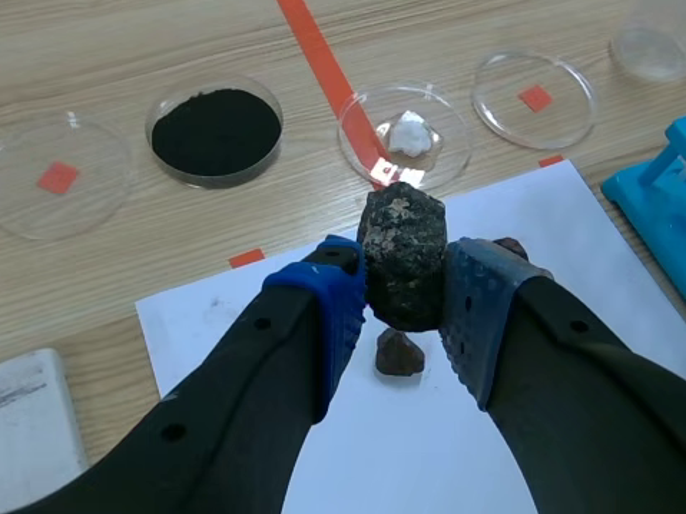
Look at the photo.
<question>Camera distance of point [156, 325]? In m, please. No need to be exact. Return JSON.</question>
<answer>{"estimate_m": 0.31}</answer>
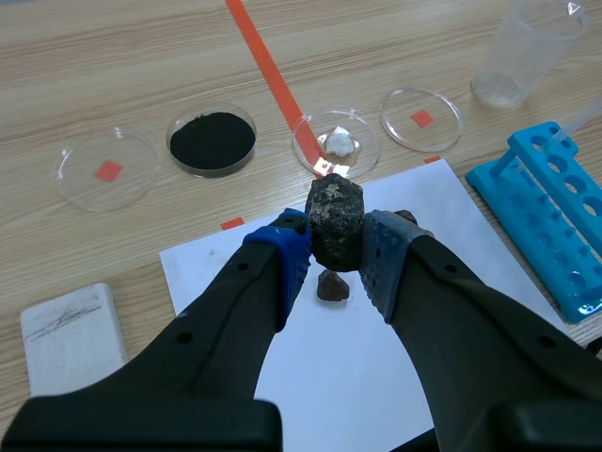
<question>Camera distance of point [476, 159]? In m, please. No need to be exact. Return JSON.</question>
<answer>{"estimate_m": 0.39}</answer>
